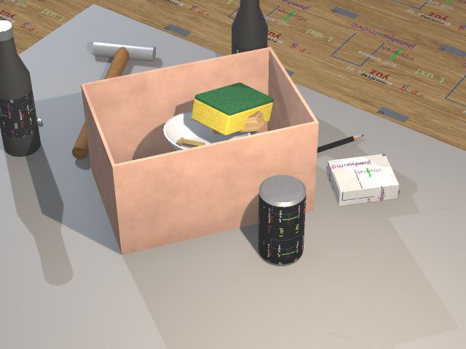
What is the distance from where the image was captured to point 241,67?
1.676 meters

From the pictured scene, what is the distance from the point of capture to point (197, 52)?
77.23 inches

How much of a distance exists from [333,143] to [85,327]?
0.527 m

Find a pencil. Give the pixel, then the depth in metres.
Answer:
(338, 143), 1.752 metres

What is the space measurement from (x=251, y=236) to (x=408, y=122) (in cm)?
148.0

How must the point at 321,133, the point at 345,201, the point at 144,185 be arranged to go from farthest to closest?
1. the point at 321,133
2. the point at 345,201
3. the point at 144,185

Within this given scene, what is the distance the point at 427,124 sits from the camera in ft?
9.779

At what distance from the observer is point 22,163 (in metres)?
1.731

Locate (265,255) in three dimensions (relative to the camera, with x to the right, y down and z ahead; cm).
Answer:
(4.7, 11.7, 155.2)

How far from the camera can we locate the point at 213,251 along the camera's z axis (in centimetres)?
157.9

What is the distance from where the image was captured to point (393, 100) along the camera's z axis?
3.064 meters

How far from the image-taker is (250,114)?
5.242 ft

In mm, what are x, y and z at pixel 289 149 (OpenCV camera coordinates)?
(81, -36, 1547)

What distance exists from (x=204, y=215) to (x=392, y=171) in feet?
1.008

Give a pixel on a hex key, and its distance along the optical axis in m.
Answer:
(189, 142), 1.601 m

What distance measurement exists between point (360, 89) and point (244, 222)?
1.564 metres

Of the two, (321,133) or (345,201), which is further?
(321,133)

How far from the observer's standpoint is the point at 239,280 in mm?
1535

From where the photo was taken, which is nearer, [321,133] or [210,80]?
[210,80]
